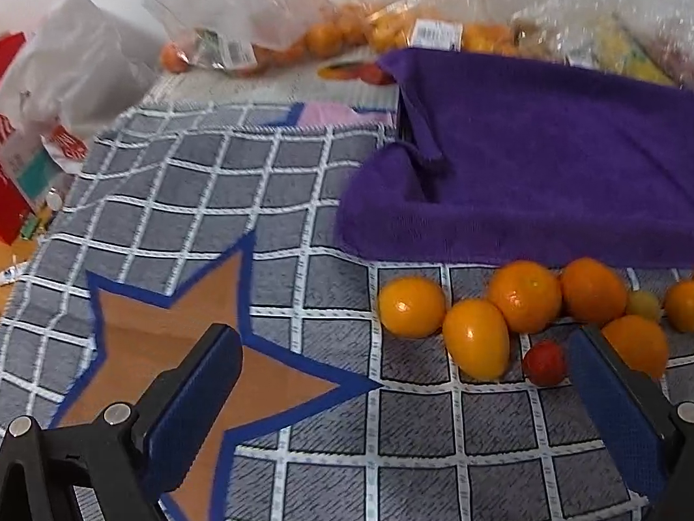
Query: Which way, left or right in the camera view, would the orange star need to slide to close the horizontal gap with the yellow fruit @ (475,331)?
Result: right
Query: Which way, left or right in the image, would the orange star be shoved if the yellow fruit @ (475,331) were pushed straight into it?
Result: left
